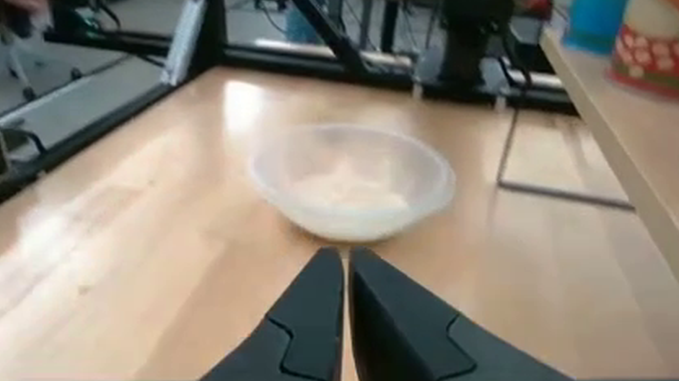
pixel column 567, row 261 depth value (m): 0.409
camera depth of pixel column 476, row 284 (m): 0.372
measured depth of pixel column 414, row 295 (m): 0.081
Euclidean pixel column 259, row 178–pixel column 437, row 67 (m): 0.454
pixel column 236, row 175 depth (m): 0.474
